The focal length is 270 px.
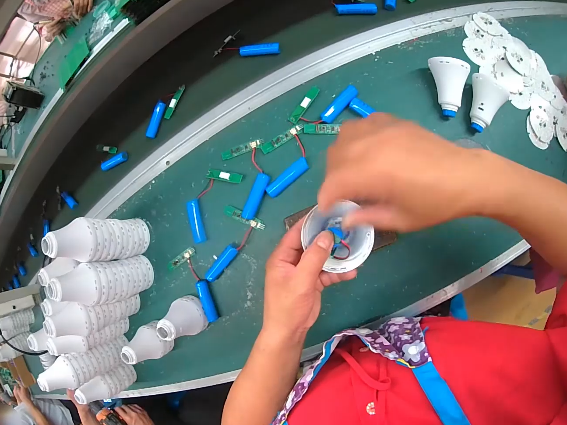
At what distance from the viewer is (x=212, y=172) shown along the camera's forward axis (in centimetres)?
39.5

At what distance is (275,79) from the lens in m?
0.382

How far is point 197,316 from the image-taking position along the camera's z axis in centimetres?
37.7

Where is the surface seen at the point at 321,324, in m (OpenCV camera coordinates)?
(0.057, 0.164, 0.369)

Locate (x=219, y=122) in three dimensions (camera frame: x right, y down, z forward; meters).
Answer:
(-0.099, -0.144, 0.401)

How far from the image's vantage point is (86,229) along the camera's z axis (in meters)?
0.294

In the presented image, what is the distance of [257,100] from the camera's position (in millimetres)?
388

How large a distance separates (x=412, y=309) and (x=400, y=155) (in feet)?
0.927

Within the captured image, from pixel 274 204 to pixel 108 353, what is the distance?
1.397 feet

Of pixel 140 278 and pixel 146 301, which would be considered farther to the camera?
pixel 146 301

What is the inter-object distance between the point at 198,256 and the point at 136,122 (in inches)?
11.79

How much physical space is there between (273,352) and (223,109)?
0.355m

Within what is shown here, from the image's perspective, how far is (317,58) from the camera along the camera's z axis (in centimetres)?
36.7

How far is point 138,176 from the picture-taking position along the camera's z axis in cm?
43.7

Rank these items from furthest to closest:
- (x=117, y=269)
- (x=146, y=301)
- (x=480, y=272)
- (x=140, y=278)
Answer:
1. (x=146, y=301)
2. (x=140, y=278)
3. (x=117, y=269)
4. (x=480, y=272)

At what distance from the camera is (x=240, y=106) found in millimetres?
393

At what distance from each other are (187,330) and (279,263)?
219 millimetres

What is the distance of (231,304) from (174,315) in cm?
9.1

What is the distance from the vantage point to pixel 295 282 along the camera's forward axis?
22.2cm

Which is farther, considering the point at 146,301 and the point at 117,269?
the point at 146,301

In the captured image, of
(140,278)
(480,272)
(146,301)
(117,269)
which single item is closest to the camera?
(480,272)

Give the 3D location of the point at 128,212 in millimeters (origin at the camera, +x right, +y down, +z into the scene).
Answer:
(-288, -5, 441)
